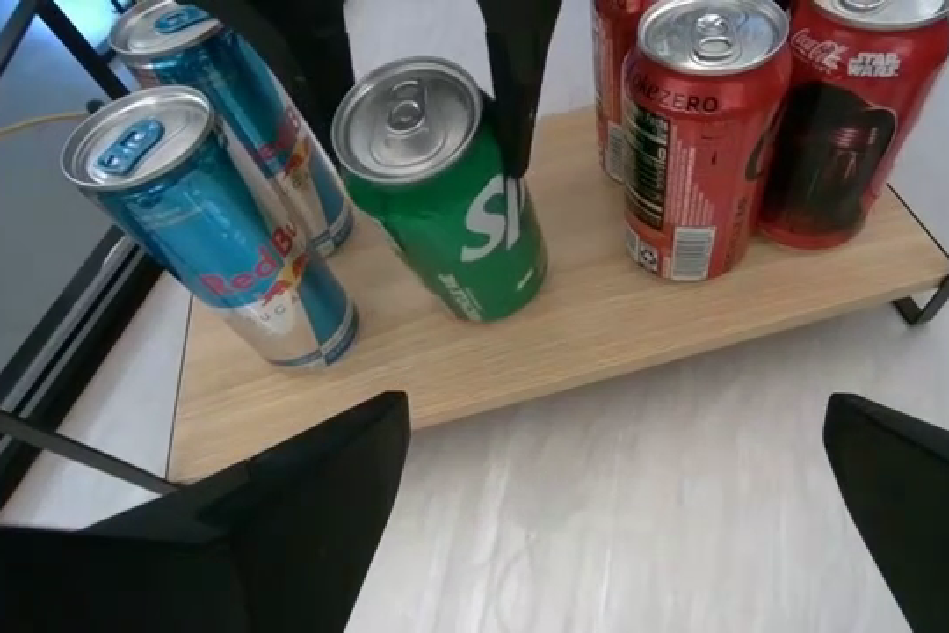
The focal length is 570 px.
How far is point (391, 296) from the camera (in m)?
0.310
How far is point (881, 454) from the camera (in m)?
0.087
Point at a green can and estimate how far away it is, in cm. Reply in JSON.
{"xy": [417, 146], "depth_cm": 19.2}
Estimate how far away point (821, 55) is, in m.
0.212
